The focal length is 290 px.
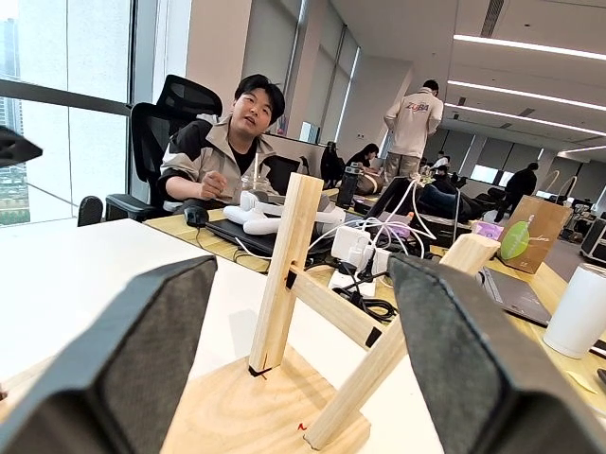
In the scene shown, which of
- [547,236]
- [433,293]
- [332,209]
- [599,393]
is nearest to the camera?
[433,293]

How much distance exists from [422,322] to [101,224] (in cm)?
69.3

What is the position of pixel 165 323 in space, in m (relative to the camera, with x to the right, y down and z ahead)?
(-0.033, 0.019, 0.069)

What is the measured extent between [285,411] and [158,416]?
0.23 m

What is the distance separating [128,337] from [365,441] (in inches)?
11.30

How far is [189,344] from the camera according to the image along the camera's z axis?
0.269ft

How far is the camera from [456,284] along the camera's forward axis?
0.229 ft

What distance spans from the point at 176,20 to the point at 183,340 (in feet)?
6.09

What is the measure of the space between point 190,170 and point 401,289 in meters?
1.14

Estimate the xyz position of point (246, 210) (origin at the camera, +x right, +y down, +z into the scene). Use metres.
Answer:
(-0.148, -0.090, 0.760)

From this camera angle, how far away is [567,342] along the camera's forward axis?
1.802ft

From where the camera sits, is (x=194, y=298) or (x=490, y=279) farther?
(x=490, y=279)

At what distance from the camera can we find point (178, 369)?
7.6 cm

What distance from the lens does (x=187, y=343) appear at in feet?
0.26

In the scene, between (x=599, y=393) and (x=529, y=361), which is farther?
(x=599, y=393)

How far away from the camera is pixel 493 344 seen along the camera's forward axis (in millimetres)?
54

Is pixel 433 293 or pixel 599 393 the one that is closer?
pixel 433 293

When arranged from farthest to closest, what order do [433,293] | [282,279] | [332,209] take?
1. [332,209]
2. [282,279]
3. [433,293]

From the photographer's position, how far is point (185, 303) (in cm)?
7.8

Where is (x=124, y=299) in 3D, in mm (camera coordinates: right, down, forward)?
(-40, 13, 66)

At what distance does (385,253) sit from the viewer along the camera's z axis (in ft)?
1.99

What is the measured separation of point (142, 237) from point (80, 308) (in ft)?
0.81

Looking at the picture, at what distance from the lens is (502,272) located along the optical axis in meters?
1.01
